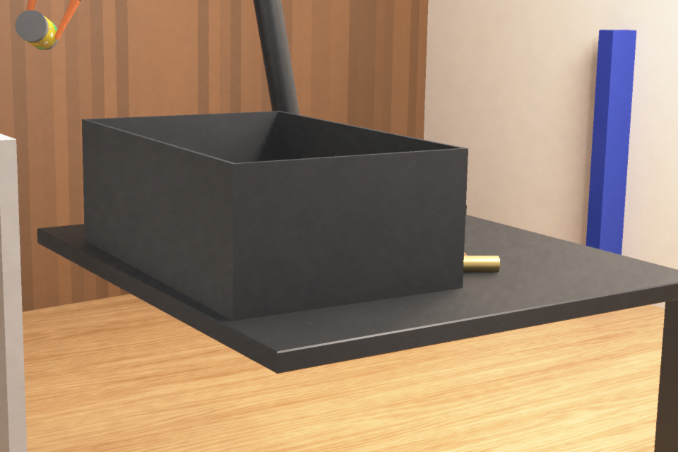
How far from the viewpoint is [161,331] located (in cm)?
424.3

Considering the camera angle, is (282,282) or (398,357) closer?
(282,282)

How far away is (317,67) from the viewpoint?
5173mm

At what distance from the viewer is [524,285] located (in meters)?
1.87

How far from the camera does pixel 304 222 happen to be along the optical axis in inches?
65.81

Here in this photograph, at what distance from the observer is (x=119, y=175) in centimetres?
196.1

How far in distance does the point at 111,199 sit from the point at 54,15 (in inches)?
100.16

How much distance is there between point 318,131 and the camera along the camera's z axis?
217.0cm

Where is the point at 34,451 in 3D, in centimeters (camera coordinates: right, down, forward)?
(-80.7, 59.9, 313.1)

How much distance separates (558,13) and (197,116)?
305.5 centimetres

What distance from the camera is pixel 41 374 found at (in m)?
3.75

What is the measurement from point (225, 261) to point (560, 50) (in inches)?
140.64

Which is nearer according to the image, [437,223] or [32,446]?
[437,223]

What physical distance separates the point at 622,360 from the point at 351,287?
2492 mm

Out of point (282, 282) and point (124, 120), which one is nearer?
point (282, 282)

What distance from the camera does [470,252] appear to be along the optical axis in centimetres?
210.0

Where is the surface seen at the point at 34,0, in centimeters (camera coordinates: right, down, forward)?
(-56.2, -41.7, 218.1)
